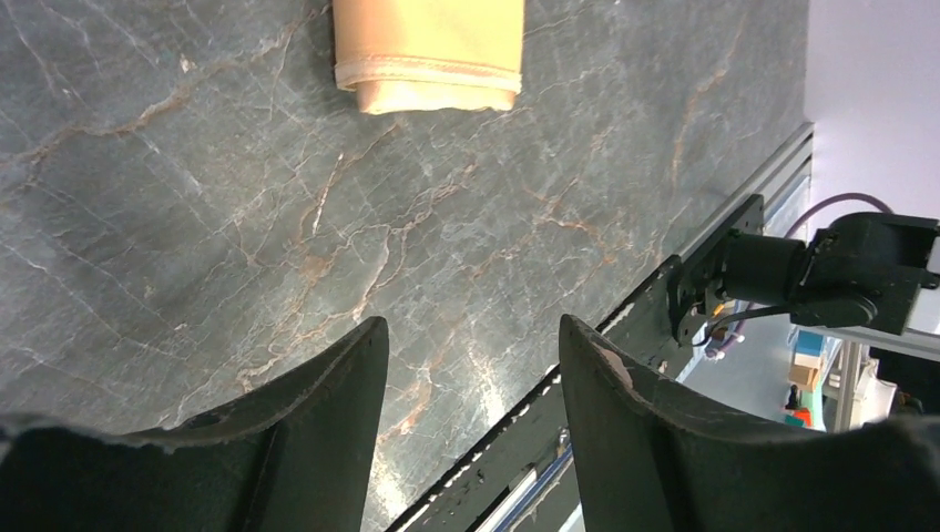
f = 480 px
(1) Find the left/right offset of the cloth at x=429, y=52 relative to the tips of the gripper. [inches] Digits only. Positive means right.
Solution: -0.6
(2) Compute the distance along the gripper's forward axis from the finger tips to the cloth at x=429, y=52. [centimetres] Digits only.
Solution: 8.2
